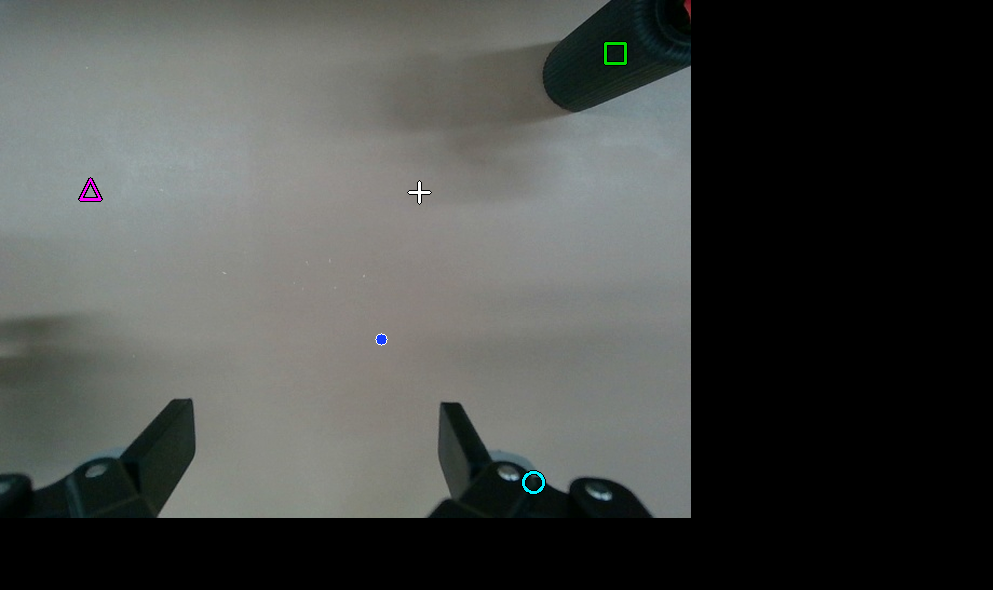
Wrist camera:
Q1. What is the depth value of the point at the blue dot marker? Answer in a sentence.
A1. It's 60.5 centimetres away.

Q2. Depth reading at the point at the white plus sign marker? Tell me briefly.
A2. 57.5 centimetres, roughly.

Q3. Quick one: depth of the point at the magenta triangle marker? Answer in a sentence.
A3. It's roughly 58.4 centimetres from the lens.

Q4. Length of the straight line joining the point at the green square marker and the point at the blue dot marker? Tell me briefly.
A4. Approximately 43.2 centimetres.

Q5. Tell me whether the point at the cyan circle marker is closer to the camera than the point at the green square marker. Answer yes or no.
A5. Yes

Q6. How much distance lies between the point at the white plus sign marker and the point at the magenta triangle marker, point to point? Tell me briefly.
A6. About 46.2 centimetres, straight-line.

